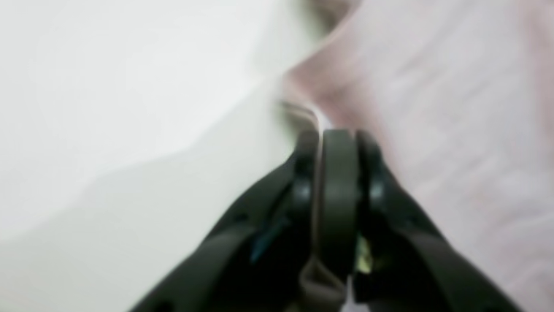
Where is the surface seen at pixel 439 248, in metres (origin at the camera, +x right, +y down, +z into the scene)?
(0.032, 0.018, 0.074)

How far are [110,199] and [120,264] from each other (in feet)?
0.083

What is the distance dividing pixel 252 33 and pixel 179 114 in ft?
0.165

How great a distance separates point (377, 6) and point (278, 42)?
6.1 cm

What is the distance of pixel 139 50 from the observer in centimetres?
16.7

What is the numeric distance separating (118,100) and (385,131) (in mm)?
117

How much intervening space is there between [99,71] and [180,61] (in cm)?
3.0

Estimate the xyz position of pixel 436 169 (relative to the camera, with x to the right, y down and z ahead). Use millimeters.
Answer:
(85, 7, 201)

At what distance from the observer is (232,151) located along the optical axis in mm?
183

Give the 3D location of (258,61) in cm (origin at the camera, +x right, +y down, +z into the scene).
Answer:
(-0.7, -4.3, 18.8)

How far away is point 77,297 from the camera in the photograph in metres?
0.154

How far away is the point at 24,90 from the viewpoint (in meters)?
0.151

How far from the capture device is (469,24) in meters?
0.220

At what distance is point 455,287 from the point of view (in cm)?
6.3

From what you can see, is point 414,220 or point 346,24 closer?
point 414,220

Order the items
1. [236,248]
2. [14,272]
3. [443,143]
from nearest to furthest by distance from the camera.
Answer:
[236,248] → [14,272] → [443,143]

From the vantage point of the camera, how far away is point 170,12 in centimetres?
17.3

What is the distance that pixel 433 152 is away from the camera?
0.201 metres

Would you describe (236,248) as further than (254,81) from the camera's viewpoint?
No

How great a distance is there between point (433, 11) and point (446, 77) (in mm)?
40

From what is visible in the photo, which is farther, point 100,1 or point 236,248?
point 100,1

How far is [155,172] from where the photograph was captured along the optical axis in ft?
0.554

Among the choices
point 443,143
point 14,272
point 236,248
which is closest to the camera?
point 236,248
